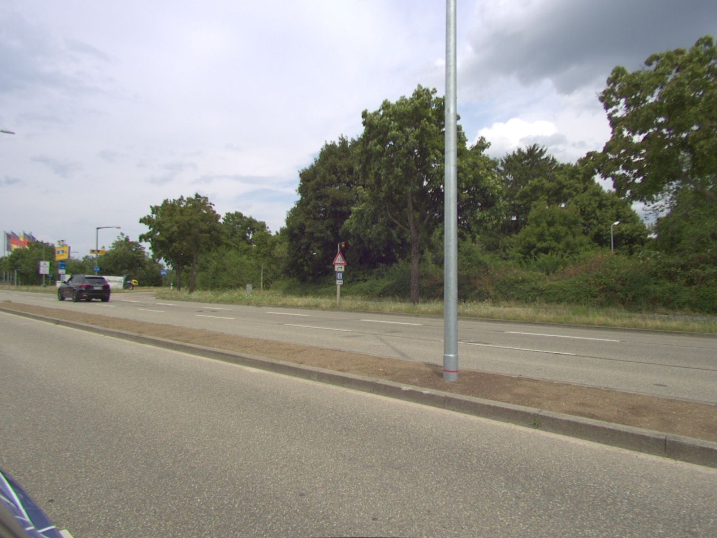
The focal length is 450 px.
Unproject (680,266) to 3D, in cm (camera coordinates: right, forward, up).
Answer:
(1472, 2027, 10)

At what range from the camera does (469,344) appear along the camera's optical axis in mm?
10441

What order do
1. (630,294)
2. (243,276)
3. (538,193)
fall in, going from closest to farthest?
(630,294)
(538,193)
(243,276)

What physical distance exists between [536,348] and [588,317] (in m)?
7.11

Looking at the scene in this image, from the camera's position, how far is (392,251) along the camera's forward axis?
31.5 metres

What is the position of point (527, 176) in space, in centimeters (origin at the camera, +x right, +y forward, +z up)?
(1799, 4725, 952)

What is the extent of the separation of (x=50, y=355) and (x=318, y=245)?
2460 centimetres

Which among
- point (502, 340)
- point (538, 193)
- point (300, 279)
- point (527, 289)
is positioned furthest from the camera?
point (538, 193)

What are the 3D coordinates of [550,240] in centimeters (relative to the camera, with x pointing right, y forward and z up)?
(1528, 3534, 221)

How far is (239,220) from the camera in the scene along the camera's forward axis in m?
79.7

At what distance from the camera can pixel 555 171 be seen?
4529cm

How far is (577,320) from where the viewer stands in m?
15.5

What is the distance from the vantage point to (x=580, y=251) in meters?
34.8

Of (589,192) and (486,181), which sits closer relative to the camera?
(486,181)

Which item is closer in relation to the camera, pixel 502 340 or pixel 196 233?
pixel 502 340

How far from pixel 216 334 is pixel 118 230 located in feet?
172

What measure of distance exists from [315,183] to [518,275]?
1628 centimetres

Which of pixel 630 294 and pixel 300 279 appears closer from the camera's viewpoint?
pixel 630 294

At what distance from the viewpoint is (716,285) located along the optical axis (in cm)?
1853

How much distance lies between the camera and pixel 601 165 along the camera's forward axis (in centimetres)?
1750

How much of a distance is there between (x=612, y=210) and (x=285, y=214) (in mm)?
29253

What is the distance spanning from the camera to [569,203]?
39063 mm

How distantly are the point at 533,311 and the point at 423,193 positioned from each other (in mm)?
7398
